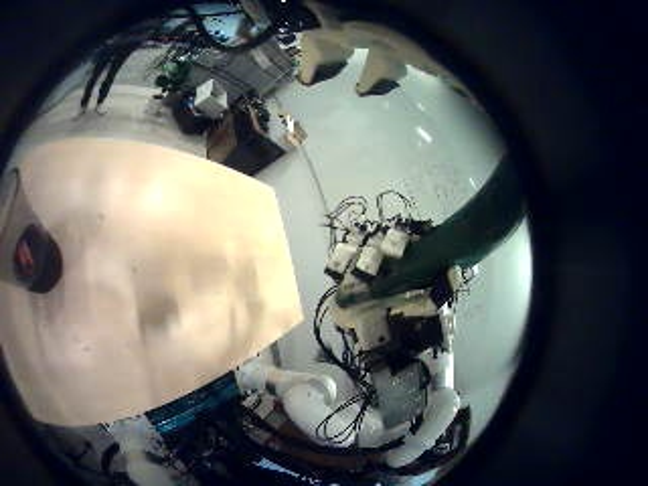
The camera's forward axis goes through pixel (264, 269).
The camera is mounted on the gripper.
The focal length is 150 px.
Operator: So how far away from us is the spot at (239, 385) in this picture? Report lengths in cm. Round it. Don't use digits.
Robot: Forty-six centimetres
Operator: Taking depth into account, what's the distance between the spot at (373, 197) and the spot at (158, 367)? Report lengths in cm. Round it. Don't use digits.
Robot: One hundred thirty-four centimetres
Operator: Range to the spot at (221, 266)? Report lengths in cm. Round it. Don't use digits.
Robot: Forty-seven centimetres
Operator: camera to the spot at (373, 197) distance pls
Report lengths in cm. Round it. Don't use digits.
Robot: Eighty-two centimetres
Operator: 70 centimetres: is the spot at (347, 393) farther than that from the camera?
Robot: Yep
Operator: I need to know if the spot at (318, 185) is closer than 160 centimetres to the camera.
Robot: Yep
